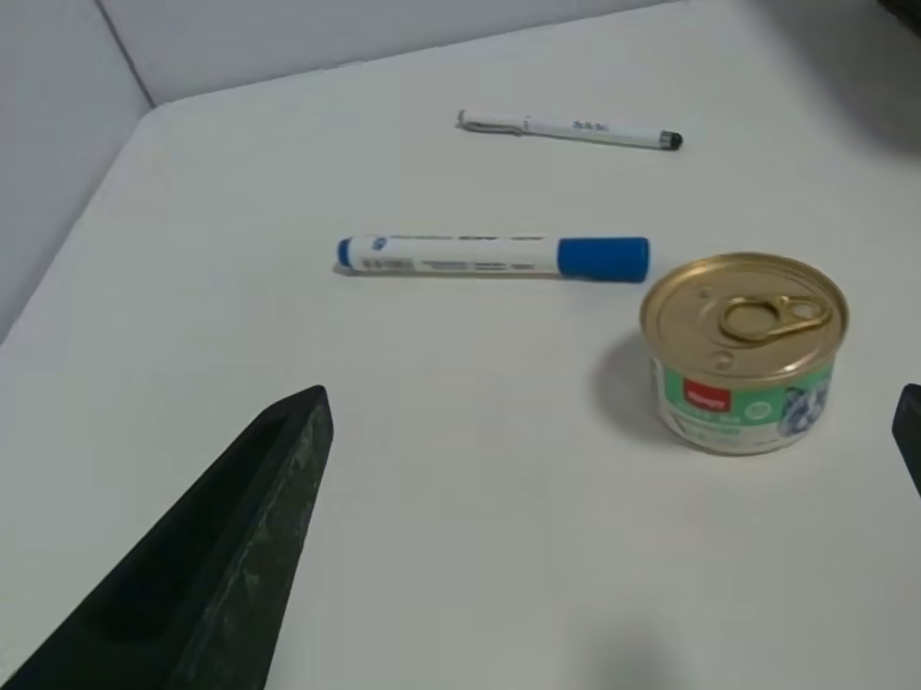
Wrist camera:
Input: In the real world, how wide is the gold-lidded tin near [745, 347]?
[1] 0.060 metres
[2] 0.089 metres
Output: [1] 0.060 metres
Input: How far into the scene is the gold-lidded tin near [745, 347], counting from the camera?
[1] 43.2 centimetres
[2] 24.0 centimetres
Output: [2] 24.0 centimetres
